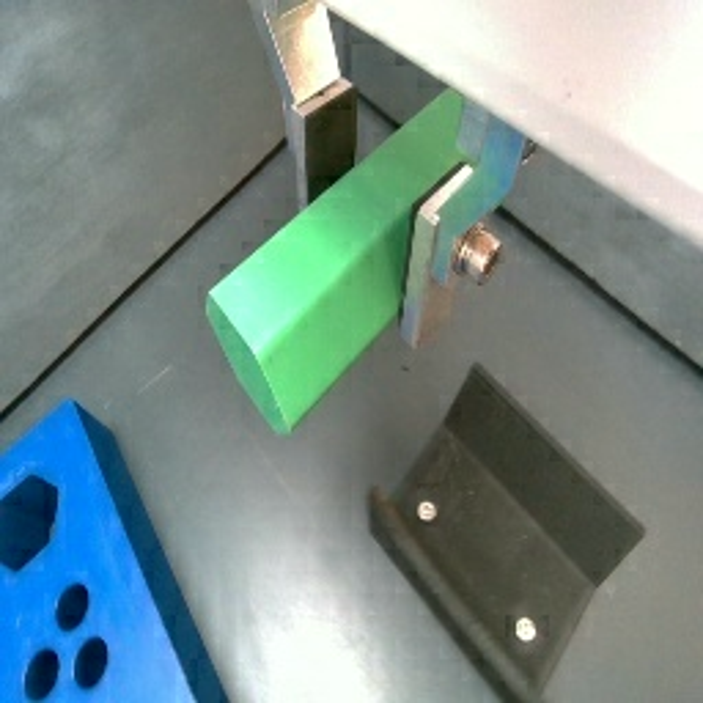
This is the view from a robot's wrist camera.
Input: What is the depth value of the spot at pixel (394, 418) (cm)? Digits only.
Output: 31.3
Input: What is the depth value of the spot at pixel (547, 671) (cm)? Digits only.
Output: 24.5
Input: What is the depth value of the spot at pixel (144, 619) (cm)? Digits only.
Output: 23.0
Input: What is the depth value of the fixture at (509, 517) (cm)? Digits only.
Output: 27.7
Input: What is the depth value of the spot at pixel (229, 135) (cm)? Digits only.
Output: 38.6
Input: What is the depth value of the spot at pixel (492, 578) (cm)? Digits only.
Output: 26.5
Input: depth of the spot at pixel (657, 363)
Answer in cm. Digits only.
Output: 31.4
